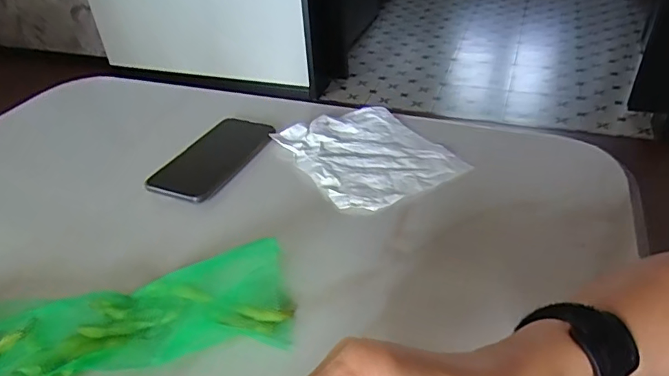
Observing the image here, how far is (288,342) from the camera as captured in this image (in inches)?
14.69

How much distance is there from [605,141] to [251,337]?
2365mm

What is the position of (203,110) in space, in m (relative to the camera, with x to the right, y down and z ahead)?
(-0.197, -0.116, 0.748)

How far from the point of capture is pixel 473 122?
248.5 cm

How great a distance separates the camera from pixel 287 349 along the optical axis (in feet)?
1.206

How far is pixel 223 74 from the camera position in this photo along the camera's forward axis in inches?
109.72

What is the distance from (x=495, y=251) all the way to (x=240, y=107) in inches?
17.06

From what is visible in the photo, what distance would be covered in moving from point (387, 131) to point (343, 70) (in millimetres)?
2205

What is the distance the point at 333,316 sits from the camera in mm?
392

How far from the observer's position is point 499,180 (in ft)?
1.724

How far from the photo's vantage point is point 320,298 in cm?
40.5

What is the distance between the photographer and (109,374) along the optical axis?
35.5 centimetres

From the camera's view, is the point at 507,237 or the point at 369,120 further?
the point at 369,120

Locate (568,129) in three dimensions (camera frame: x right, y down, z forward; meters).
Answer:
(1.112, -0.279, 2.363)

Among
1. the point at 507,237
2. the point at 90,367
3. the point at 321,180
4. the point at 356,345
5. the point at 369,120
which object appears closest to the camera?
the point at 356,345

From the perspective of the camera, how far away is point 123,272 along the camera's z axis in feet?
1.510

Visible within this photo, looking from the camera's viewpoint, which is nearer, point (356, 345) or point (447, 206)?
point (356, 345)

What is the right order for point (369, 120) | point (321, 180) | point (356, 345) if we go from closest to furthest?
1. point (356, 345)
2. point (321, 180)
3. point (369, 120)

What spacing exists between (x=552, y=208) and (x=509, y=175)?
0.193ft

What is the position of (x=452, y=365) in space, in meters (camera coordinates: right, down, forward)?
(0.055, 0.082, 0.231)

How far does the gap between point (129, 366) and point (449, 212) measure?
1.017 ft

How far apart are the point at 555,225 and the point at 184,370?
1.150 ft
